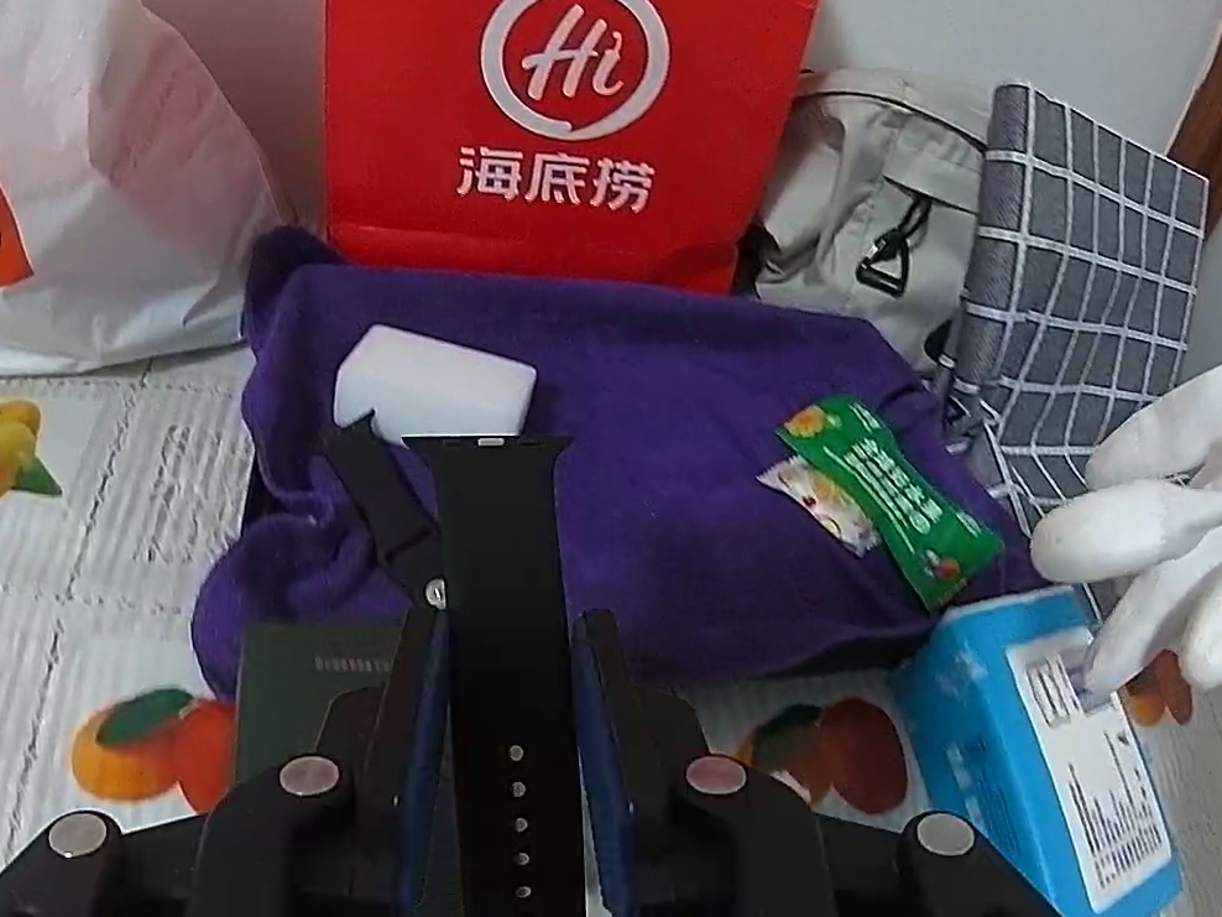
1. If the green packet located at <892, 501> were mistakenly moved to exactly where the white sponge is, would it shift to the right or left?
Left
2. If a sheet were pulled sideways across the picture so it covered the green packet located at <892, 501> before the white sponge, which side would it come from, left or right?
Right
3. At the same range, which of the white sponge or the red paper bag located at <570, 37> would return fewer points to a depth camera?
The white sponge
